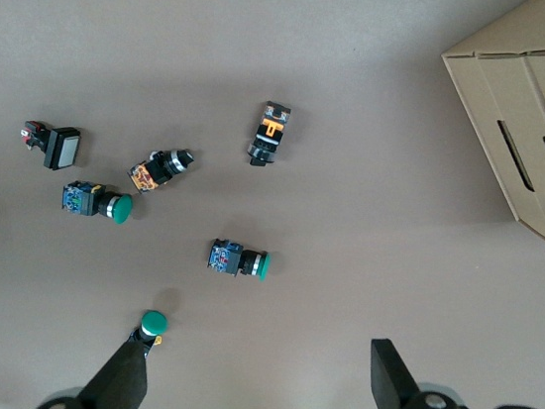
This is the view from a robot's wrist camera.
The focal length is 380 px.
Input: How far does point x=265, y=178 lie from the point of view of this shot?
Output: Point x=265, y=178 is at a depth of 493 millimeters.
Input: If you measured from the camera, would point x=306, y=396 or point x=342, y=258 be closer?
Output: Of point x=306, y=396 and point x=342, y=258, the shallower in depth is point x=342, y=258.
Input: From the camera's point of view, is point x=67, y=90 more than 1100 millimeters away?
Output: no
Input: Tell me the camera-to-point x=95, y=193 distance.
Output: The depth of point x=95, y=193 is 487 millimeters.
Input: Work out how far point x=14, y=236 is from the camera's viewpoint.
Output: Point x=14, y=236 lies at roughly 543 millimeters from the camera.
